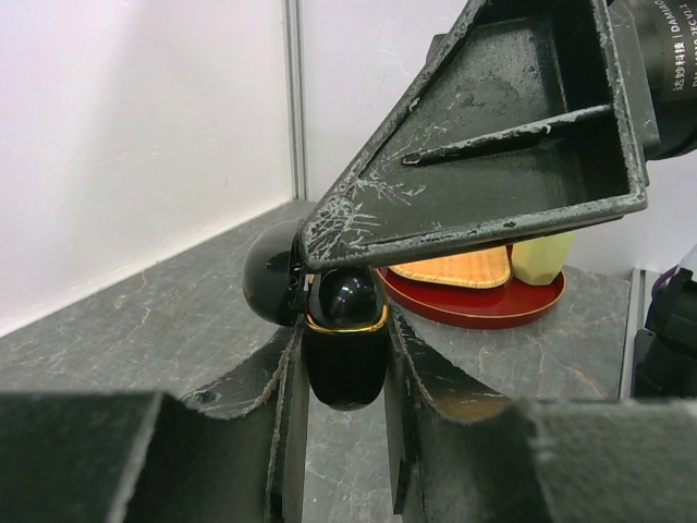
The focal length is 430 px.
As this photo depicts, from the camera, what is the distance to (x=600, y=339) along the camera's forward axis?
0.57m

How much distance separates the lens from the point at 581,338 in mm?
574

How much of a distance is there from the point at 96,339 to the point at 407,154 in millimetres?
588

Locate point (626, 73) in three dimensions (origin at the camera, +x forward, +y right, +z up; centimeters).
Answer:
(10.9, 7.0, 4.9)

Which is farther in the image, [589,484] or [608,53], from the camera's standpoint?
[608,53]

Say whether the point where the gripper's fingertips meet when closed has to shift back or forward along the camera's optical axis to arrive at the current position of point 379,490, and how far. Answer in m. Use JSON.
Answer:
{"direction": "forward", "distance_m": 0.232}

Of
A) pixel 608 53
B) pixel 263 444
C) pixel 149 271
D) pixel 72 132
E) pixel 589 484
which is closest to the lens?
pixel 589 484

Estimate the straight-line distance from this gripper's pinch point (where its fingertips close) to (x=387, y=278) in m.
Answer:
0.53

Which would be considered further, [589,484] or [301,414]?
[301,414]

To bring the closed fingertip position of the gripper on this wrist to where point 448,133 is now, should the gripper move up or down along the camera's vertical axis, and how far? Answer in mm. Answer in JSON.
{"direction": "up", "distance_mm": 52}

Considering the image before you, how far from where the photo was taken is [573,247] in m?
0.79

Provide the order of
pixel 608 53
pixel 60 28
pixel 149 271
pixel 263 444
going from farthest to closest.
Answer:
1. pixel 149 271
2. pixel 60 28
3. pixel 608 53
4. pixel 263 444

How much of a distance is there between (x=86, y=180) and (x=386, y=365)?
0.68 m

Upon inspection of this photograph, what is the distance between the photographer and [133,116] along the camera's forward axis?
0.67 m

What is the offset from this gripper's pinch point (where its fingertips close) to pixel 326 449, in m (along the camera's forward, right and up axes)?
(0.269, -0.026, -0.164)

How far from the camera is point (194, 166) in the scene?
792 millimetres

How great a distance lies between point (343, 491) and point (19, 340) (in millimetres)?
477

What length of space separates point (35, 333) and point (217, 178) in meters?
0.41

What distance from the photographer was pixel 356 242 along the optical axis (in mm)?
107

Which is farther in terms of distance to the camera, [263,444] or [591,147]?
[591,147]

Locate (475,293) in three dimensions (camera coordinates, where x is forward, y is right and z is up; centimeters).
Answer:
(65.3, 18.5, -4.6)

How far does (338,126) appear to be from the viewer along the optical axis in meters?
0.94

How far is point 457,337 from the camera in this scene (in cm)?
57.3

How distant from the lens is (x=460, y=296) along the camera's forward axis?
25.30 inches

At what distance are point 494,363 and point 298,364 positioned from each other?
47.4 cm

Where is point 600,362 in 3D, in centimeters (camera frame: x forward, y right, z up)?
(53.2, 30.9, -12.4)
